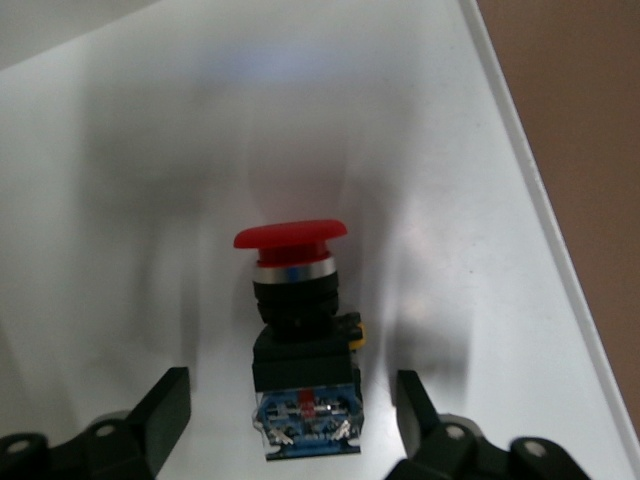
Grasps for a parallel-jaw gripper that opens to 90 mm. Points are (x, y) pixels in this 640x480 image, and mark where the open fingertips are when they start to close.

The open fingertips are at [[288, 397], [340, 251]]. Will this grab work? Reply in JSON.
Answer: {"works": false, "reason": "too_narrow"}

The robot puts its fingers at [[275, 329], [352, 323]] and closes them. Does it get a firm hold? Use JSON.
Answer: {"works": false, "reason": "too_narrow"}

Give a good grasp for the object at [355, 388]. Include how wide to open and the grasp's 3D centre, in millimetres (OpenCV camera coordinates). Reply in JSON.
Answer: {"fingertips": [[236, 333], [394, 319]], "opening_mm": 61, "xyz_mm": [-3, 33, 148]}

